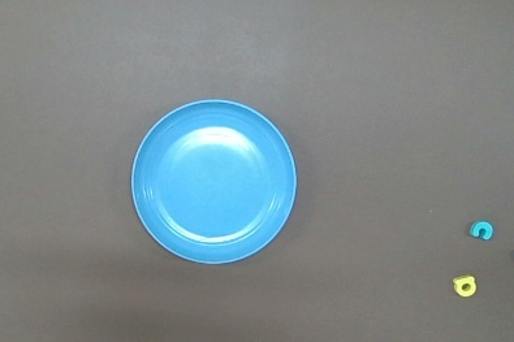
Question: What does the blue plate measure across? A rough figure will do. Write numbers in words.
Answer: eight inches

